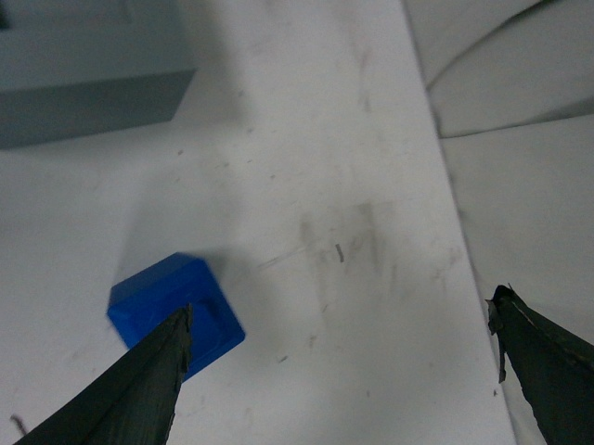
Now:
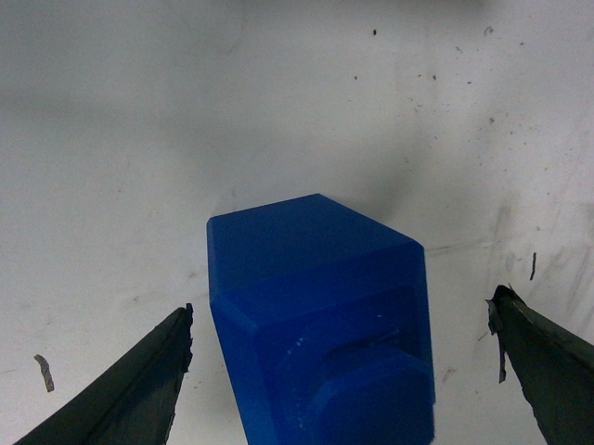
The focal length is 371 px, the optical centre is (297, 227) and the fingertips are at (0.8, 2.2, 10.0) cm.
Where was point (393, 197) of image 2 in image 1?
[228, 239]
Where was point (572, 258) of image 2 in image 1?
[363, 240]
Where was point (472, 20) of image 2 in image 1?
[237, 128]
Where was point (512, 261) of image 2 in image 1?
[324, 254]
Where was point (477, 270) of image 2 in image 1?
[301, 267]
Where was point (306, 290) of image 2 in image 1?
[152, 295]
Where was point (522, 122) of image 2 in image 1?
[293, 172]
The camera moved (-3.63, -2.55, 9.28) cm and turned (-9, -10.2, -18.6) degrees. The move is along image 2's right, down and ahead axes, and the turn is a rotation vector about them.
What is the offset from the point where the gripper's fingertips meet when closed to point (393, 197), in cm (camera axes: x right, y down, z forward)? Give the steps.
In image 1: (228, 239)
Lens distortion: small
Without the rotation = (228, 239) rotated by (9, 10.2, 18.6) degrees = (303, 170)
Disparity in x = 303 - 393 = -90 px
Pixels from centre = 303 - 297 = 6 px
Depth = (focal length * move right - pixels from centre * move ahead) / disparity = (371 * (-3.63) - 6 * 9.28) / (-90) = (-1346.73 - 55.68) / (-90) = -1402.41 / (-90) = 15.6 cm
Right of the camera = (x - centre x) * depth / focal length = (393 - 297) * 15.6 / 371 = 4.0 cm
Down from the camera = (y - centre y) * depth / focal length = (197 - 227) * 15.6 / 371 = -1.3 cm
Offset = (right, down, depth) - fingertips = (4.0, -1.3, 15.6) - (0.8, 2.2, 10.0) = (3.2, -3.5, 5.6) cm
Between the fingers? no
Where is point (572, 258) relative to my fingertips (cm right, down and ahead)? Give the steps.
In image 1: (363, 240)
Lens distortion: small
Without the rotation = (363, 240) rotated by (9, 10.2, 18.6) degrees = (435, 214)
Disparity in x = 435 - 572 = -137 px
Pixels from centre = 435 - 297 = 138 px
Depth = (focal length * move right - pixels from centre * move ahead) / disparity = (371 * (-3.63) - 138 * 9.28) / (-137) = (-1346.73 - 1280.64) / (-137) = -2627.37 / (-137) = 19.2 cm
Right of the camera: about 14.4 cm
Down from the camera: about 1.6 cm
Offset = (right, down, depth) - fingertips = (14.4, 1.6, 19.2) - (0.8, 2.2, 10.0) = (13.6, -0.6, 9.2) cm
Between the fingers? no
